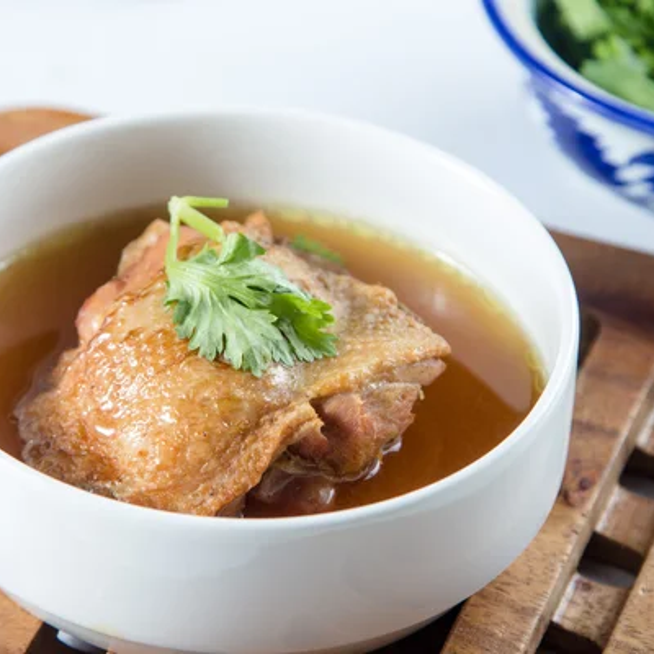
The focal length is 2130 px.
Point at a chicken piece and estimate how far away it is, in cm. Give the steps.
Location: (219, 407)
Edges: (17, 414), (442, 365)
Size in pixels = sqrt((442 - 17)^2 + (414 - 365)^2) = 428 px
True size ≈ 7.9 cm
Depth = focal length * true size / size in pixels = 2130 * 7.9 / 428 = 39.3 cm
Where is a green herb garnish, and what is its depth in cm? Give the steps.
Location: (239, 298)
Edges: (169, 208), (313, 360)
Size in pixels = sqrt((313 - 169)^2 + (360 - 208)^2) = 209 px
True size ≈ 3.9 cm
Depth = focal length * true size / size in pixels = 2130 * 3.9 / 209 = 39.7 cm
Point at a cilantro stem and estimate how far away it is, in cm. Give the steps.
Location: (192, 221)
Edges: (165, 264), (216, 198)
Size in pixels = sqrt((216 - 165)^2 + (264 - 198)^2) = 83 px
True size ≈ 1.6 cm
Depth = focal length * true size / size in pixels = 2130 * 1.6 / 83 = 41.1 cm
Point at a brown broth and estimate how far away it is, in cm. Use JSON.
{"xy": [419, 278], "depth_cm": 45.2}
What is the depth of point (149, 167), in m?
0.452
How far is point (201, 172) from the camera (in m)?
0.456
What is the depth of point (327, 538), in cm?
35.8
